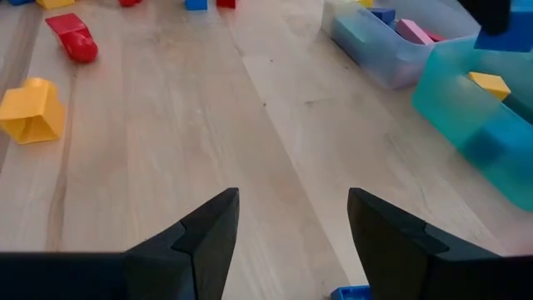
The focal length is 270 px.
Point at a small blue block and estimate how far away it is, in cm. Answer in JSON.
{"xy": [386, 13], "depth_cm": 37.2}
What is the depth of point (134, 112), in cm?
27.1
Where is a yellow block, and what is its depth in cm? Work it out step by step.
Pixel: (32, 109)
Endpoints: (32, 78), (32, 142)
Apparent span = 142 - 78 = 64 px
True span ≈ 5.7 cm
Depth = focal length × true span / apparent span = 270 × 5.7 / 64 = 24.0 cm
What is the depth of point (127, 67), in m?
0.312
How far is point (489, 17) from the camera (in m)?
0.214
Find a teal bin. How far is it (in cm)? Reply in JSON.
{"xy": [484, 127], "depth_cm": 25.5}
